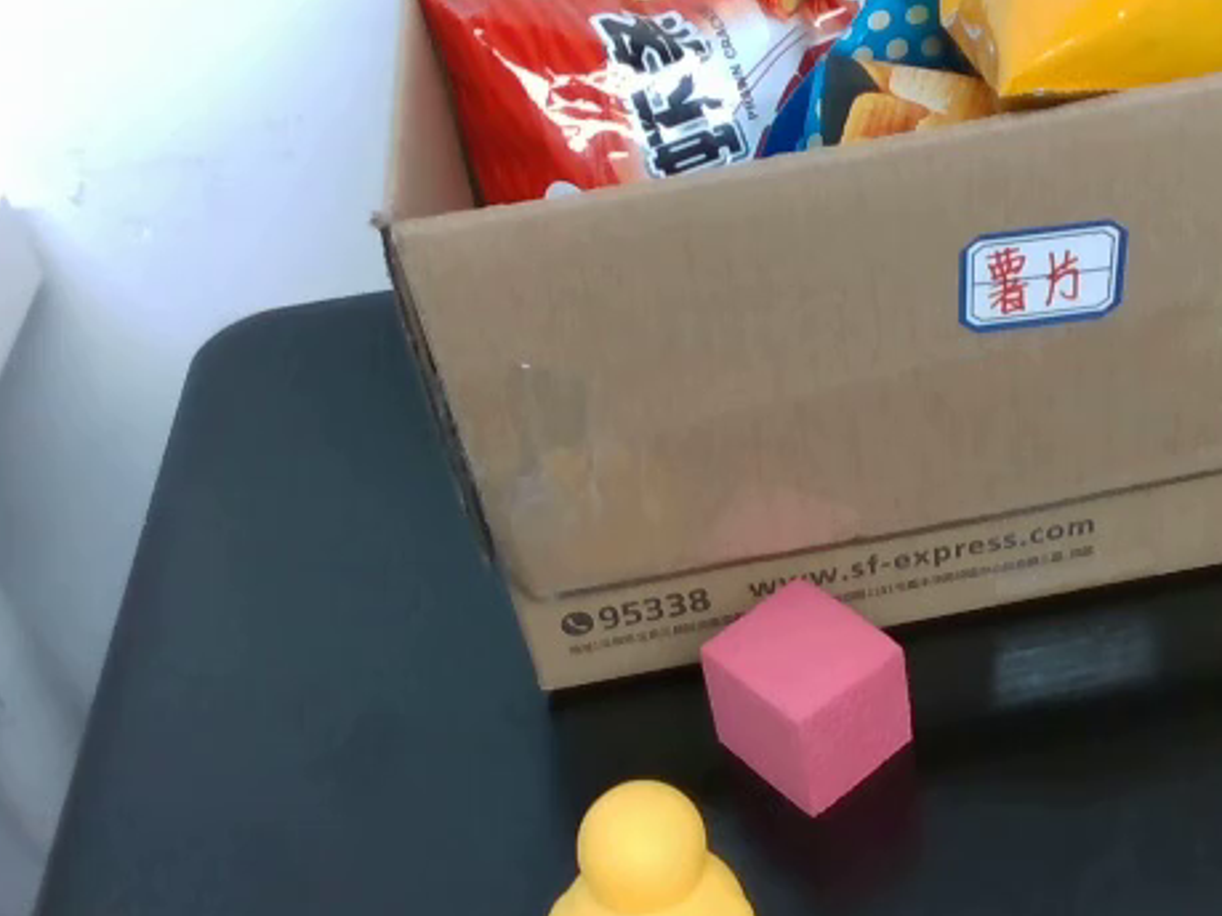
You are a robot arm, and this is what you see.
**Tell me the width of the pink cube at (802, 677) in the real world. No need to be exact.**
~0.05 meters.

**i need the depth for the pink cube at (802, 677)
No need to be exact.**
~0.38 meters.

